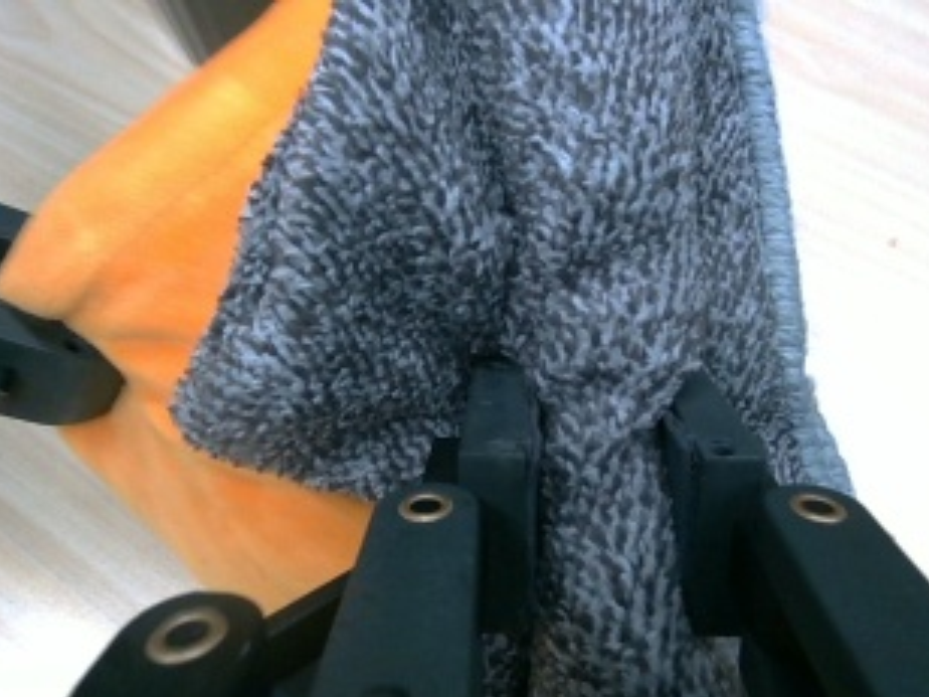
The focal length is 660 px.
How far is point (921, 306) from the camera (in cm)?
23.4
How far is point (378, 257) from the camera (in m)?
0.087
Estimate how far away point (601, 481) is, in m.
0.084
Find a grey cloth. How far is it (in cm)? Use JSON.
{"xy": [520, 203], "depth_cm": 8.8}
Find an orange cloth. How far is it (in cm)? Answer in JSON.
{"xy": [116, 267], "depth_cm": 10.9}
